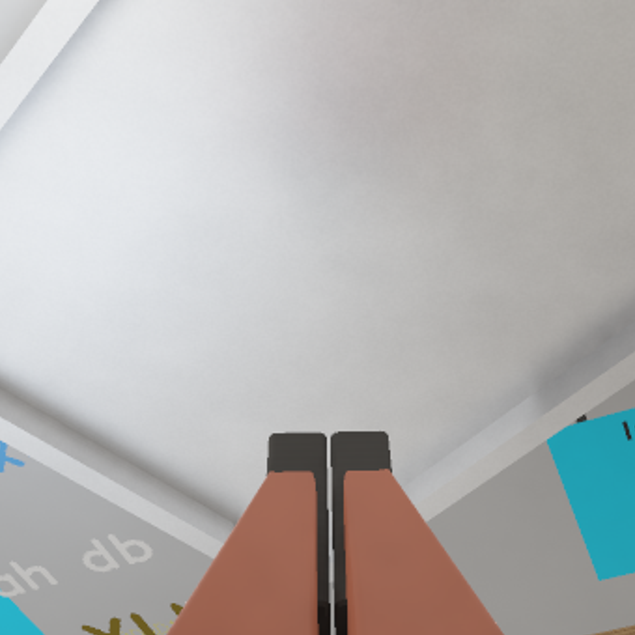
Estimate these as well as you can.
Question: depth from camera for the point at column 378, row 170
[cm]
Answer: Roughly 18.0 cm.

Question: Work out how far the tray at column 389, row 114 is from the camera's viewpoint. [cm]
Answer: Roughly 17.2 cm.

Question: Work out which of the point at column 281, row 585 and the point at column 447, row 437 is closer to the camera.
Answer: The point at column 281, row 585.

Question: What's the z-distance of the point at column 628, row 70 from the camera in cm?
Answer: Roughly 16.6 cm.

Question: Am I right that the point at column 98, row 540 is closer to the camera than the point at column 443, row 2, or not? Write 1 for yes and 0 for no.
Answer: 0

Question: Depth of the point at column 380, row 357 from the viewer in cm?
Answer: Roughly 21.1 cm.

Question: How far is it from the point at column 443, row 2 over to the point at column 98, row 540 in cm?
Answer: Roughly 18.0 cm.

